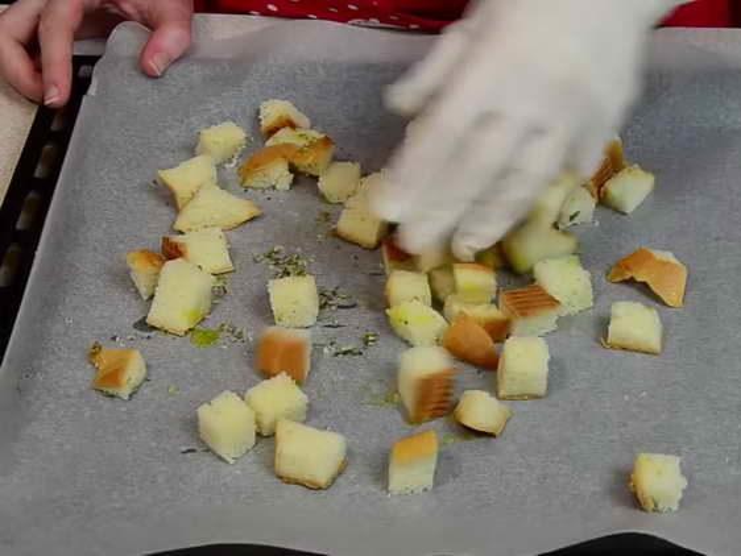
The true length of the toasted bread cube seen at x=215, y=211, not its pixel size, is 3.8cm.
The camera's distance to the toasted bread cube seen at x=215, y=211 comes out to 94.2cm.
